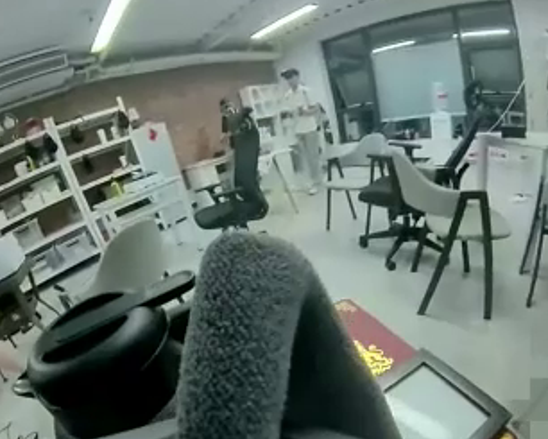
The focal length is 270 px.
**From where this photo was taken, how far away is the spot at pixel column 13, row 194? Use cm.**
It's 256.8 centimetres away.

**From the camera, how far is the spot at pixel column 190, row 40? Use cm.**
The camera is 435.7 centimetres from the spot at pixel column 190, row 40.

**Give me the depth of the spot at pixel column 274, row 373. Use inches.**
It's about 2.5 inches away.

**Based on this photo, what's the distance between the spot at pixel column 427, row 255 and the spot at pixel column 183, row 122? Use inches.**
Best guess: 170.5 inches.

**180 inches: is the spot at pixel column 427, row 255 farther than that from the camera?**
no

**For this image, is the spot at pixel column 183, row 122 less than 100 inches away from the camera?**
no

